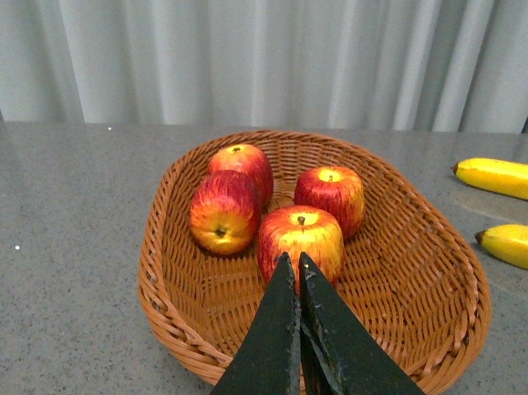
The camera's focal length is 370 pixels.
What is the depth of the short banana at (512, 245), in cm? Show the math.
Actual size ≈ 3.8 cm
Edge pixels: (509, 262), (516, 224)
Size in pixels = √((516 − 509)² + (262 − 224)²) = 39 px
Distance = focal length × actual size ÷ size in pixels = 370 × 3.8 ÷ 39 = 36.1 cm
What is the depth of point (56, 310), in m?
0.290
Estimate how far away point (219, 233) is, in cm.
31.3
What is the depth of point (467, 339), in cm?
19.5
